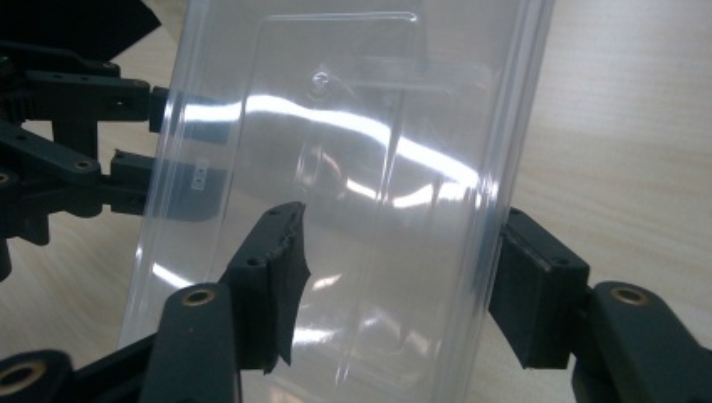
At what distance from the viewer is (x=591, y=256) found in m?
0.172

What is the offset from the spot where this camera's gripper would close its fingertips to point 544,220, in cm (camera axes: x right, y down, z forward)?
(9.0, 0.4, 7.7)

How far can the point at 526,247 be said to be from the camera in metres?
0.077

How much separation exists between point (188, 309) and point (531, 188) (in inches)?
7.51

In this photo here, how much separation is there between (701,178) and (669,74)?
0.280 feet

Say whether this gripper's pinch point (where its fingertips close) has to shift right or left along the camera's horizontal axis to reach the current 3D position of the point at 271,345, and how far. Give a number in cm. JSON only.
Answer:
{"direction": "left", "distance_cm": 2.6}

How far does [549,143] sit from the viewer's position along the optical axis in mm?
219

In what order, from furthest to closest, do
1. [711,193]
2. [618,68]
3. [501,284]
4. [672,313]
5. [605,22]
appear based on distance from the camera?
[605,22], [618,68], [711,193], [501,284], [672,313]

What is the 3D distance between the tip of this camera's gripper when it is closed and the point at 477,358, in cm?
9.0

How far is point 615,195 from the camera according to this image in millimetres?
187

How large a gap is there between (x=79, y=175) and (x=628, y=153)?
0.847 ft

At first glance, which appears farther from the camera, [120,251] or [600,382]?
[120,251]

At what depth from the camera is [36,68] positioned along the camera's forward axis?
171 millimetres

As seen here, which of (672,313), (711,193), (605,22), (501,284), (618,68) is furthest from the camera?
(605,22)

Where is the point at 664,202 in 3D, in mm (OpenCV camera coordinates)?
(152, 1, 179)

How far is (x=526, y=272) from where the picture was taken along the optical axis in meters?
0.075

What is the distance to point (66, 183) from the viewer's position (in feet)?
0.420

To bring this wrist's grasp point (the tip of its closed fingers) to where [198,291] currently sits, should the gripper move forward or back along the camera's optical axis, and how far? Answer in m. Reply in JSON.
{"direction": "back", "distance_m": 0.044}

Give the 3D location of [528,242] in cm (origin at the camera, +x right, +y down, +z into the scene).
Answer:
(3.7, 0.9, 7.8)

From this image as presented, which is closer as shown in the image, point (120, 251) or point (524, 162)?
point (524, 162)

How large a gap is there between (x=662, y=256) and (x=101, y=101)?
0.274m

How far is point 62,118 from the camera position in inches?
6.77

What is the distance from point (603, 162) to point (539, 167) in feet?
0.106

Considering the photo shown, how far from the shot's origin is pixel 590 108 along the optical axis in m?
0.227

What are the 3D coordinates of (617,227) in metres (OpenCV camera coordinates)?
(0.128, 0.013, 0.177)

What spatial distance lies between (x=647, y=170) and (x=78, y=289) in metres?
0.358

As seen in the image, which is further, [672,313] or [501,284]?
[501,284]
